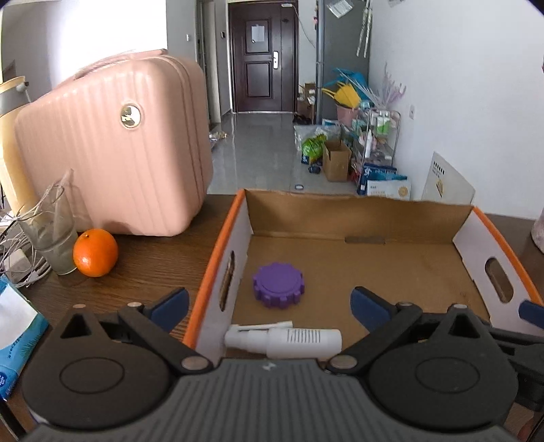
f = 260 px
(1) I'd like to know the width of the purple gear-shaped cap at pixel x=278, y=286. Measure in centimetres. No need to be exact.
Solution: 5
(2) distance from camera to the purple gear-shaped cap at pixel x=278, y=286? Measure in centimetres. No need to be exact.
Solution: 25
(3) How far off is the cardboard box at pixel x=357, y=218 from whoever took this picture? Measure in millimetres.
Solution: 306
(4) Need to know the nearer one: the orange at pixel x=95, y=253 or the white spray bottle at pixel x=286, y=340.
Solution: white spray bottle
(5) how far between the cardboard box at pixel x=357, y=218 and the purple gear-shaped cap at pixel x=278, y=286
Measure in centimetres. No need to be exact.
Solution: 14
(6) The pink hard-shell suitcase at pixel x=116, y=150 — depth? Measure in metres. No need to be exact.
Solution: 0.24
